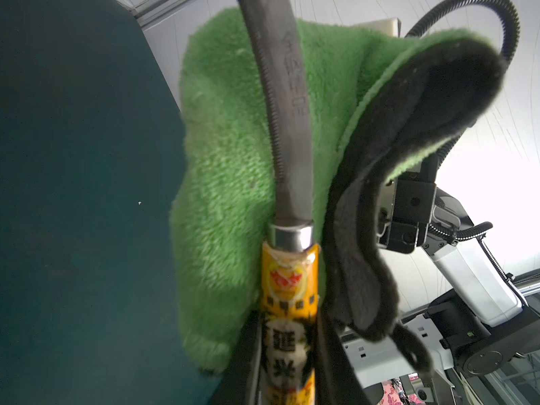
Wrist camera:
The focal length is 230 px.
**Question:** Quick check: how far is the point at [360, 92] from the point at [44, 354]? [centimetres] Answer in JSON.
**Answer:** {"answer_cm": 27.2}

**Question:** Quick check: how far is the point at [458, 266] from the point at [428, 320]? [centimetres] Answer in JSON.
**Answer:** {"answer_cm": 13.0}

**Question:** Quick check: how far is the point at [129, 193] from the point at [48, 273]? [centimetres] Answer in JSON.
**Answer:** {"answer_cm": 13.2}

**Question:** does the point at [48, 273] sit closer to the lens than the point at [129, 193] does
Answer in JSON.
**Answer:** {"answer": true}

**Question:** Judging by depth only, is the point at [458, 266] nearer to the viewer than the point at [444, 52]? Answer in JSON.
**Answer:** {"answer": false}

